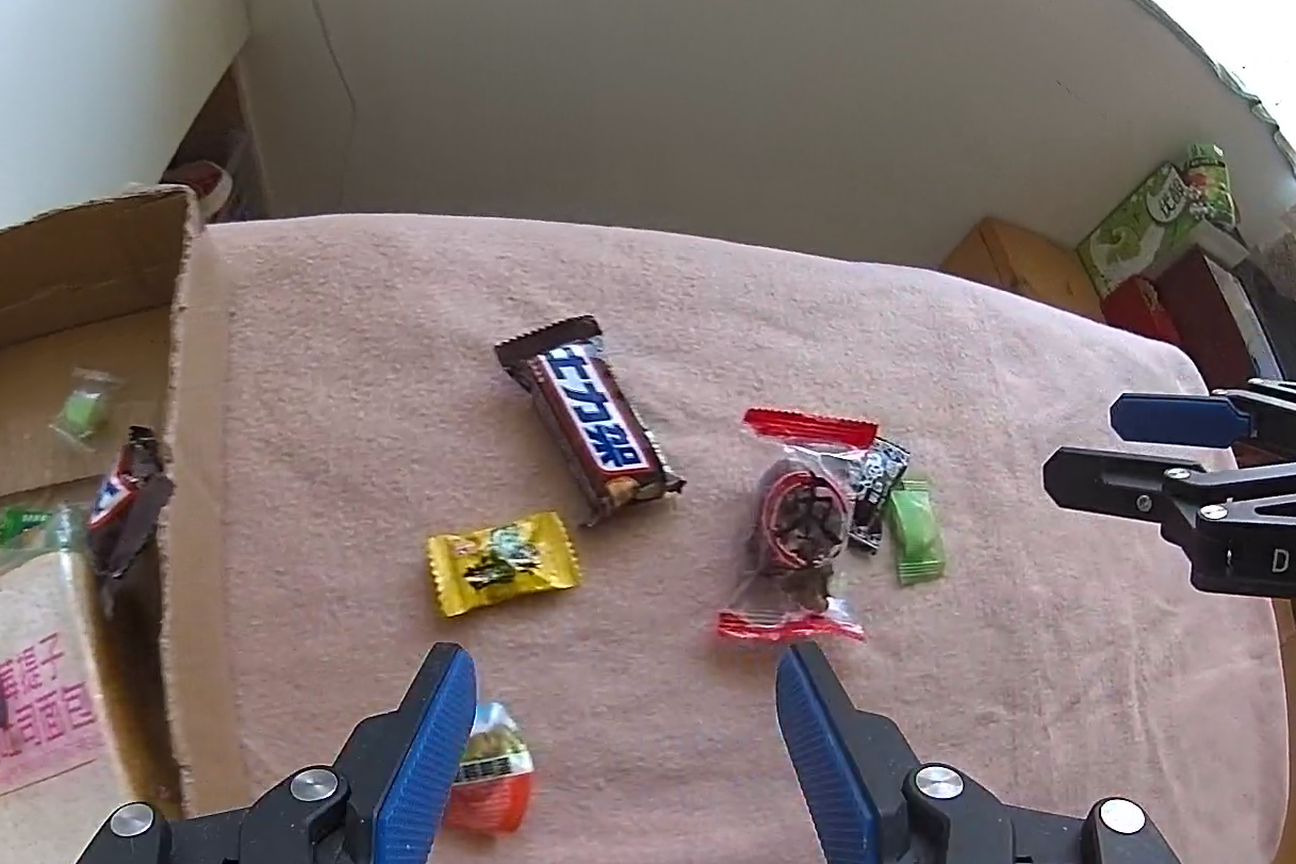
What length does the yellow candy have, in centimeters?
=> I make the yellow candy about 4.7 centimeters.
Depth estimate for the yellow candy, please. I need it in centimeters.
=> Around 20.9 centimeters.
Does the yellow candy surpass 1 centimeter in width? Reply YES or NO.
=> YES
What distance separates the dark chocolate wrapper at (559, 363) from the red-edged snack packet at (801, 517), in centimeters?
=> Estimated: 9.8 centimeters.
